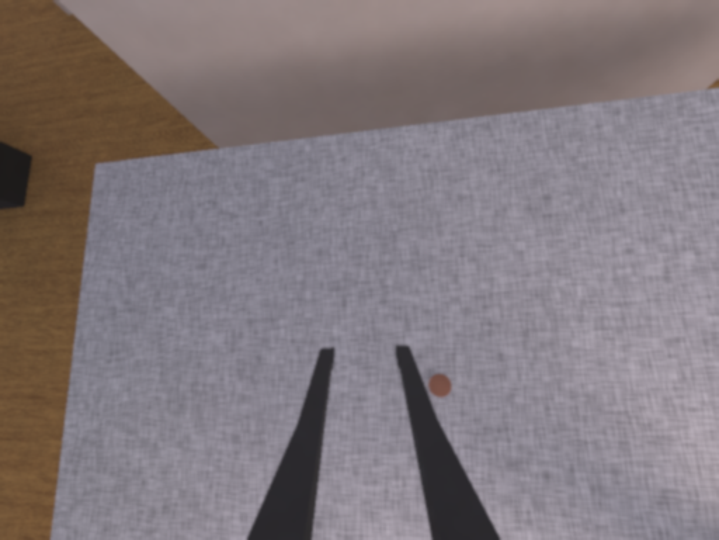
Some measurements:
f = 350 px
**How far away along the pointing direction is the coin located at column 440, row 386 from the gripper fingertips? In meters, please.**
~0.157 meters.

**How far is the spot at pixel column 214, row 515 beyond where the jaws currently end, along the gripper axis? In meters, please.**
~0.132 meters.

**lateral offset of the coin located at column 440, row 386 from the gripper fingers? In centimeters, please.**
8.3 centimeters to the right.

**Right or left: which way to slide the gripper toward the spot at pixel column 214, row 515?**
Left.

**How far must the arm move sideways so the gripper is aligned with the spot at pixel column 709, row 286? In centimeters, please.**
34.4 centimeters to the right.

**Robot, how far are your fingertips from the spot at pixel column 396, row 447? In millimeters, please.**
~241 millimeters.

